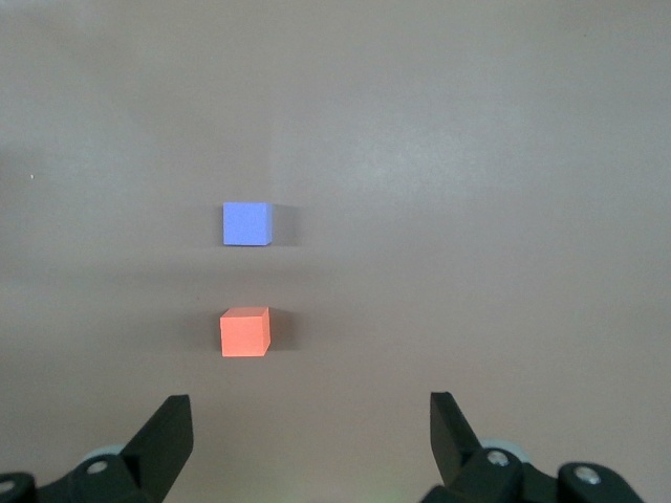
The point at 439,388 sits 0.664 meters from the camera.
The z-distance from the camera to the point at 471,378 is 0.662 meters.
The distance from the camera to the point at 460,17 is 0.595 meters.
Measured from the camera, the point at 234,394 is 0.667 meters away.
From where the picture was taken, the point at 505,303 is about 0.647 meters away.
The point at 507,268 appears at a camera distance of 0.640 meters.
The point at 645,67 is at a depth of 0.602 meters.
